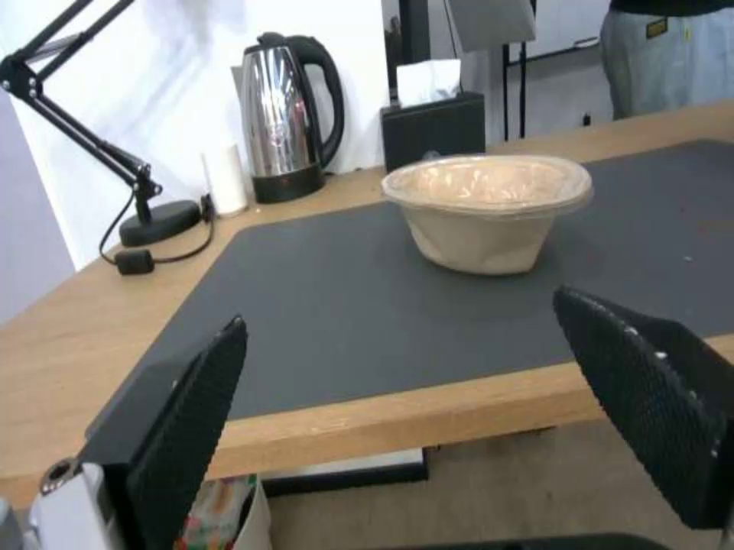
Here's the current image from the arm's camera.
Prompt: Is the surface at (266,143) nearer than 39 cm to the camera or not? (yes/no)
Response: no

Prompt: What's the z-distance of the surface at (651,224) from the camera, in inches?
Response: Looks like 14.0 in.

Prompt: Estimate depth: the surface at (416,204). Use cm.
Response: 32.5 cm or so.

